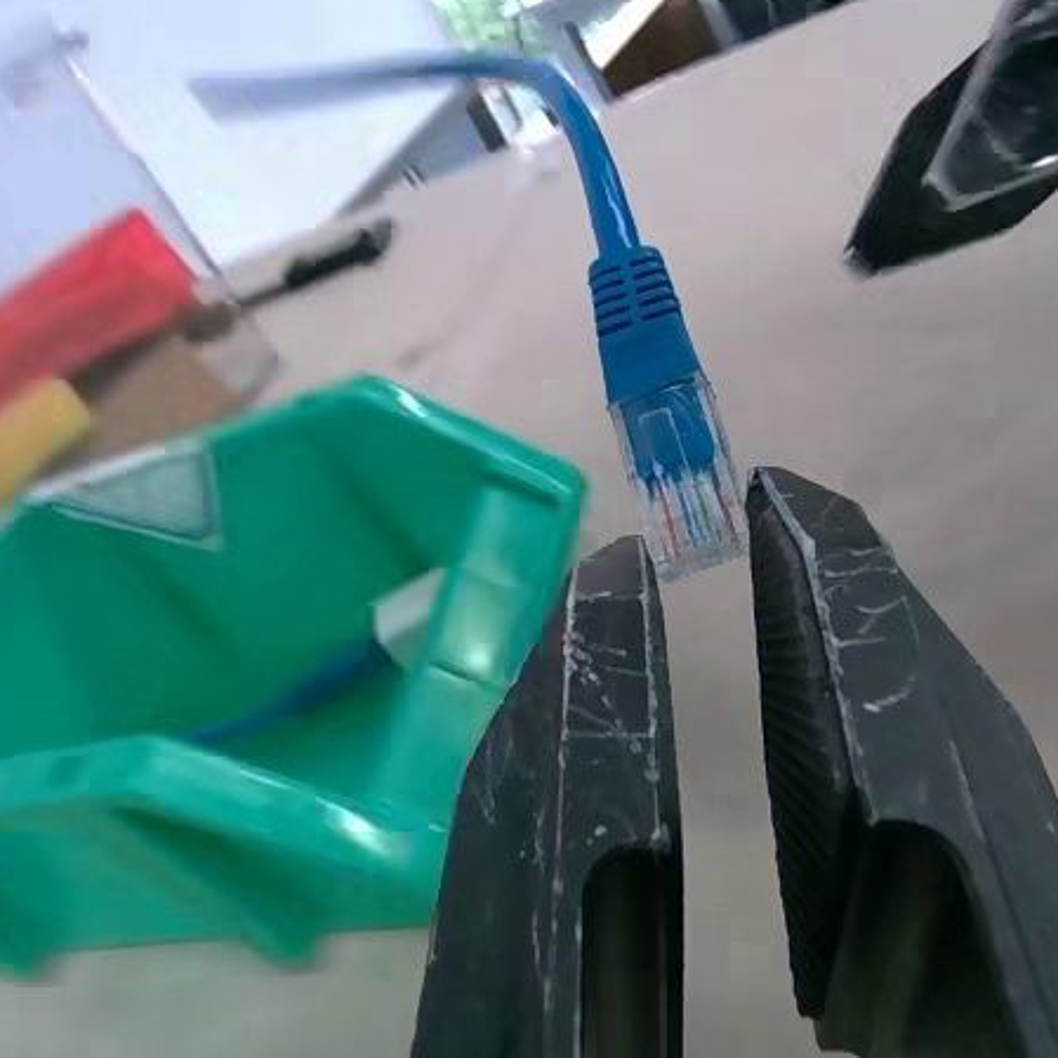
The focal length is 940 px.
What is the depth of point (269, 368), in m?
0.506
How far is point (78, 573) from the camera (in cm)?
26.5
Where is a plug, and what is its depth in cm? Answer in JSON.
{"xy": [660, 404], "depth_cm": 11.0}
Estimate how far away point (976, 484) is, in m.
0.210
